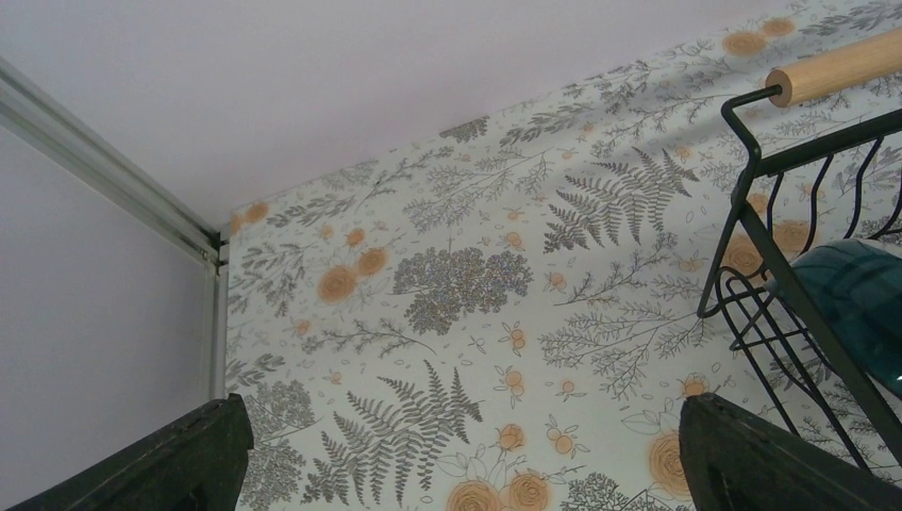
Input: Measure how far the dish rack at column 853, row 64 sits above or below the gripper's centerline in the wrist view. Give it in cm. Use signs: + is down.
Output: -6.2
Input: Given the gripper's current pointing direction, how far ahead of the fingertips is the dish rack in cm?
Output: 14.6
Input: Which side would I find the dish rack on relative to my fingers, left or right?
Output: right
